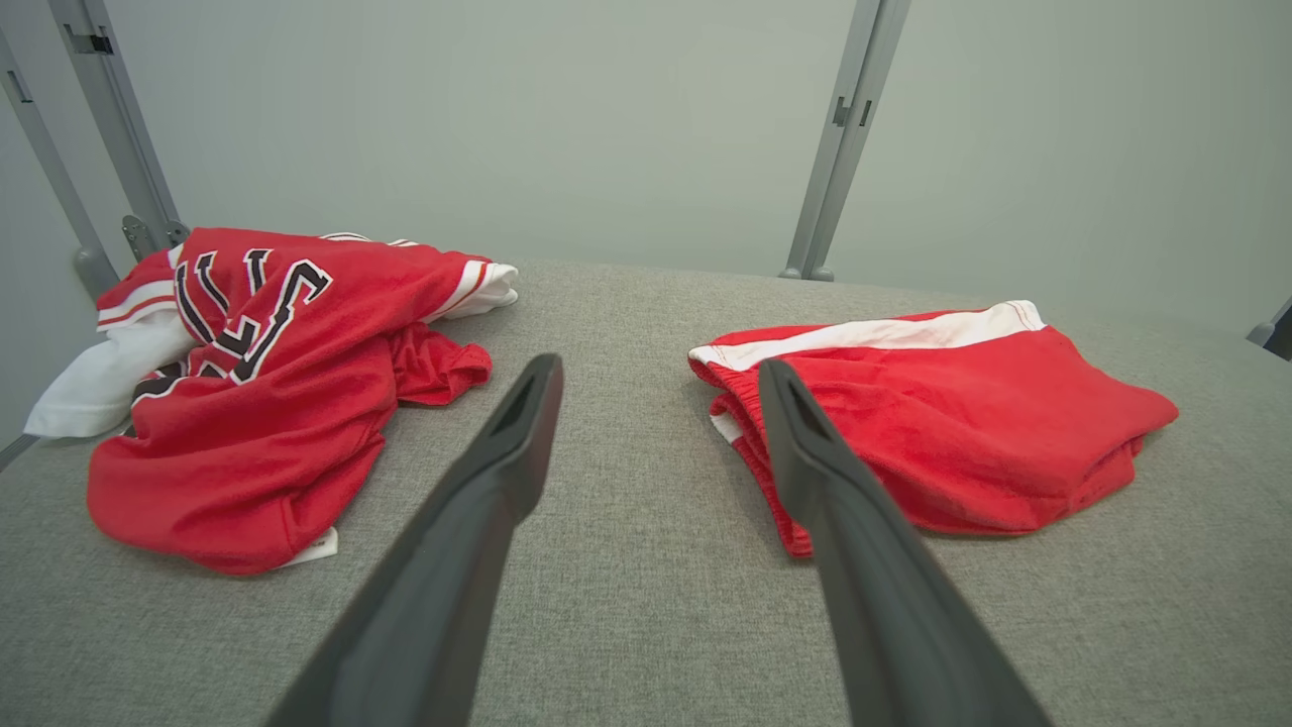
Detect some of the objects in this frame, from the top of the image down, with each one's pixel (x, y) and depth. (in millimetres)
- red folded garment: [991, 421]; 269 mm
- red folded garment: [242, 450]; 202 mm

